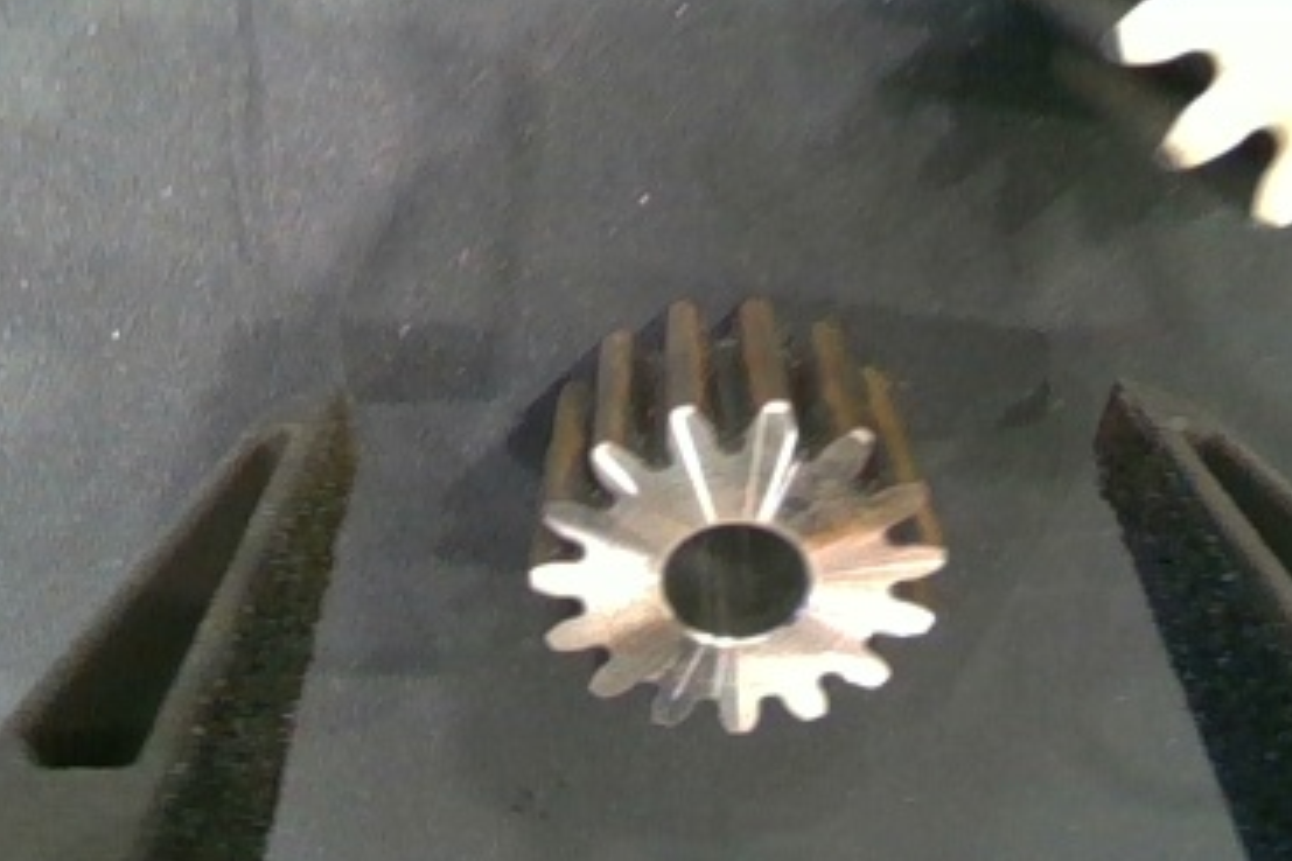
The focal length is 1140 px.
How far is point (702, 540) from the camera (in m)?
0.113
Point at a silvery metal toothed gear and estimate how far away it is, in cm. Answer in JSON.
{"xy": [740, 526], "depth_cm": 11.1}
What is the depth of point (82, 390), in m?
0.134
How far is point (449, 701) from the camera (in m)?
0.158
